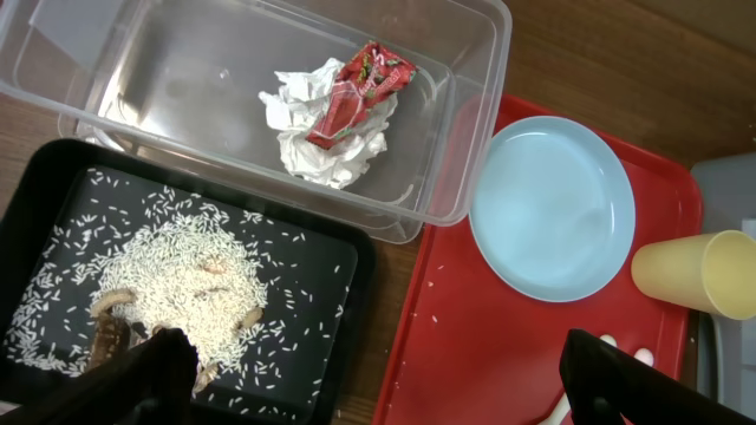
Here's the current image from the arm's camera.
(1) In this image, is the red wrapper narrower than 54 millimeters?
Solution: Yes.
